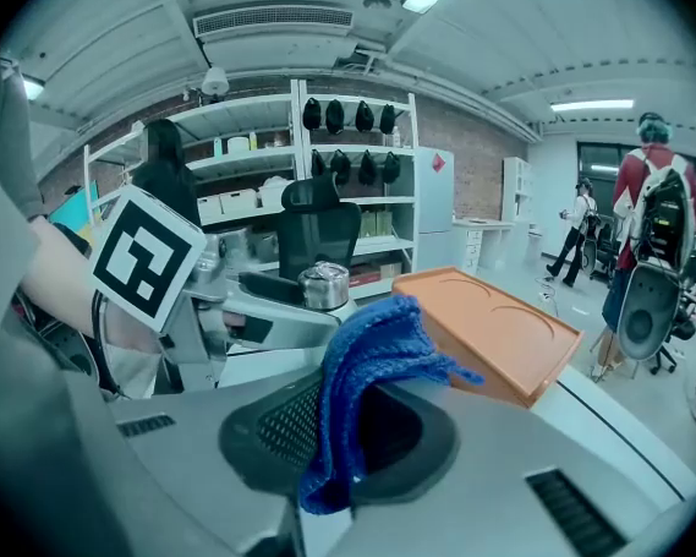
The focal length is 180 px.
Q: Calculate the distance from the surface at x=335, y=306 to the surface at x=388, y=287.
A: 69.2 in.
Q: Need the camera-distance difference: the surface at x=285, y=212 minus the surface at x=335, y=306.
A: 29.4 in.
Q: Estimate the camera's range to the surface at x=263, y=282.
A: 7.9 in.
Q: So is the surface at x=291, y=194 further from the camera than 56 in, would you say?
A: No.
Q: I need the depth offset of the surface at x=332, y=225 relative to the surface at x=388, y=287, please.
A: -42.2 in.
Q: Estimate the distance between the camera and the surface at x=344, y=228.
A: 31.0 in.
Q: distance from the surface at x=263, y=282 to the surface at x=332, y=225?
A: 26.0 in.
